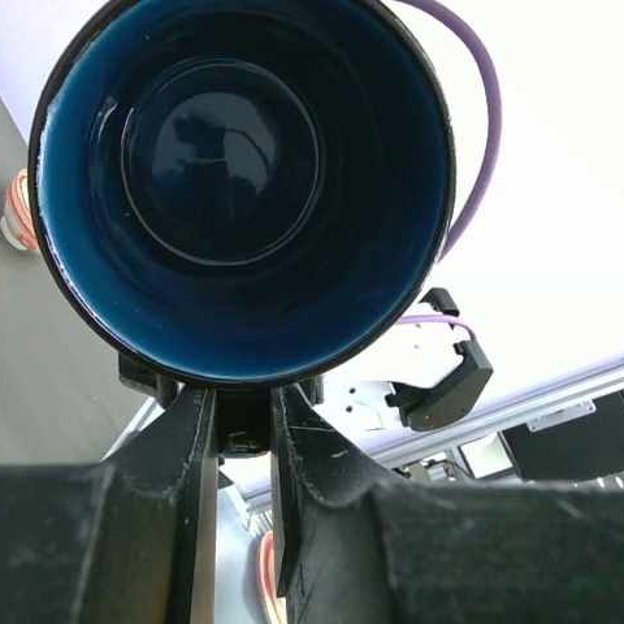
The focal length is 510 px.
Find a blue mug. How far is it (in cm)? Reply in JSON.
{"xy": [242, 159], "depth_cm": 15.2}
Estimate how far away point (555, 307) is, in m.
0.77
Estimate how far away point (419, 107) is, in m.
0.11
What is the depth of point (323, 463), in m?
0.08
